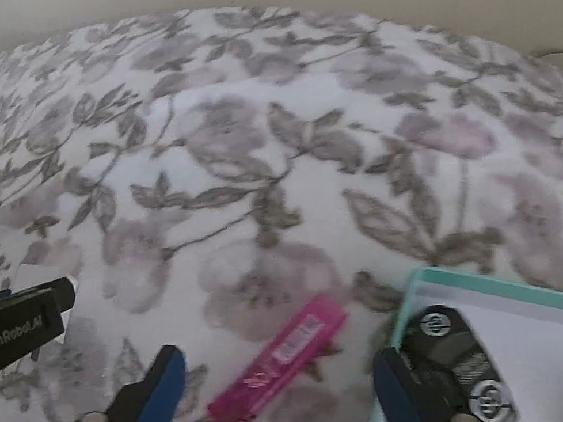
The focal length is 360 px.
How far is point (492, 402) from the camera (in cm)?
11.9
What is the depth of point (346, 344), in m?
0.170
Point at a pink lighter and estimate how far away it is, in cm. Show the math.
Location: (322, 318)
Edge pixels: (262, 349), (292, 378)
Size in pixels = √((292 − 262)² + (378 − 349)²) = 42 px
Physical size ≈ 2.0 cm
Depth = focal length × physical size / size in pixels = 360 × 2.0 / 42 = 17.1 cm
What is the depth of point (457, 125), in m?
0.214
